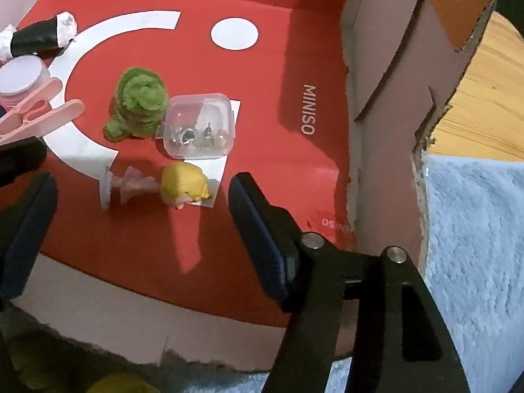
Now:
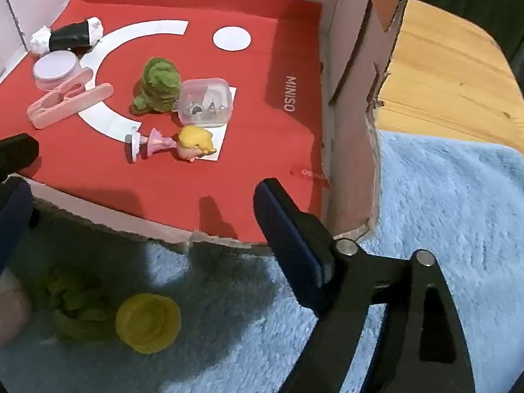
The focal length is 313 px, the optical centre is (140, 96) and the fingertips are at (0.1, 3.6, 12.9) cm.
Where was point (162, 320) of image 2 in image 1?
out of view
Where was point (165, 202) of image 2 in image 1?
[143, 266]
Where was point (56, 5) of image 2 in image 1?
out of view
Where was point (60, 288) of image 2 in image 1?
[21, 364]
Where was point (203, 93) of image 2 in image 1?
[196, 113]
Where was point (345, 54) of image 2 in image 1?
[381, 60]
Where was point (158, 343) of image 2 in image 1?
out of view
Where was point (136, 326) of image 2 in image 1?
out of view
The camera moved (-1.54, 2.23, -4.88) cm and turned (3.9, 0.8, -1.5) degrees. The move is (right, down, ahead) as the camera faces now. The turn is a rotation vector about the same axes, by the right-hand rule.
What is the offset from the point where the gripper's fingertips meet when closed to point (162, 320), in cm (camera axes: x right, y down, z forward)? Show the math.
Same point in image 1: out of view, so can't triangulate
Depth by eye ≈ 11.8 cm
Right of the camera ≈ 1.0 cm
Down from the camera ≈ 10.4 cm
From the fingertips = (right, down, depth) − fingertips = (1.0, 10.4, 11.8) − (0.1, 3.6, 12.9) = (0.9, 6.8, -1.1) cm
If I closed now, would that point be between the fingertips? no
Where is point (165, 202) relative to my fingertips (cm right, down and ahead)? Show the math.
Same point in image 1: (143, 266)
Lens distortion: too large to triangulate
Depth by eye ≈ 16.5 cm
Right of the camera ≈ 1.4 cm
Down from the camera ≈ 5.8 cm
From the fingertips = (right, down, depth) − fingertips = (1.4, 5.8, 16.5) − (0.1, 3.6, 12.9) = (1.3, 2.2, 3.6) cm
If I closed now, would that point be between the fingertips? no
